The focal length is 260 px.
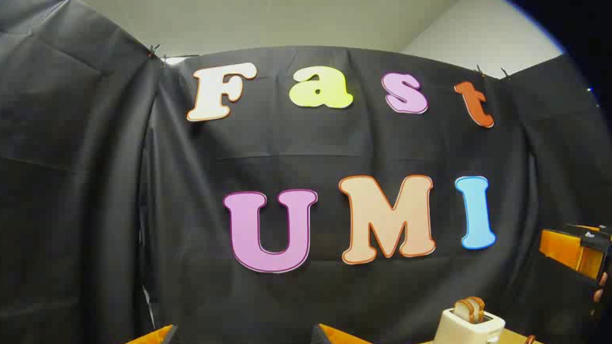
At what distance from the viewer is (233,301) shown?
0.65m

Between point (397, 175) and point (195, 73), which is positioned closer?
point (397, 175)

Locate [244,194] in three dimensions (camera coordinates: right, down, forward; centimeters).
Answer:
(-19.4, 7.9, 77.5)

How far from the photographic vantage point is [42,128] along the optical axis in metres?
0.33

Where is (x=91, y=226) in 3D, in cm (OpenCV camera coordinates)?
(-57.0, 14.5, 48.3)

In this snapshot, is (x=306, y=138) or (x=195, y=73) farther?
(x=195, y=73)

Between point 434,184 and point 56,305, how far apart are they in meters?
1.17

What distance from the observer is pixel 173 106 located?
0.87 m

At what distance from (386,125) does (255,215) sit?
569 millimetres

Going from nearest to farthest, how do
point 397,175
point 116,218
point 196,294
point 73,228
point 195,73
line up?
point 73,228 → point 116,218 → point 196,294 → point 397,175 → point 195,73

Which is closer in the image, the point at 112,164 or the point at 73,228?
the point at 73,228

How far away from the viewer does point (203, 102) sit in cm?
90.9

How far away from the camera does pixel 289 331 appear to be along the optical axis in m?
0.64

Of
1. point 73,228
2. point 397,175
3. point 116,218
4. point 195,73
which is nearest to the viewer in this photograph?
point 73,228

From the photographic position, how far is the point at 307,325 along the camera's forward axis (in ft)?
2.12

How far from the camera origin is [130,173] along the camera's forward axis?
664mm

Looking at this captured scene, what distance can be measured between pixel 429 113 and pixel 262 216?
772 millimetres

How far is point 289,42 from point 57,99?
115.6 cm

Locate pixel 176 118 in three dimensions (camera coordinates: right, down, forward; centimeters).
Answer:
(-46.7, -24.8, 84.3)

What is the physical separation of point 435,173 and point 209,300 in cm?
89.9

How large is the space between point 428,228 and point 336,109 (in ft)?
1.79

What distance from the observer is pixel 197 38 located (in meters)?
1.16

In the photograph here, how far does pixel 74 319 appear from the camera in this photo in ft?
1.00
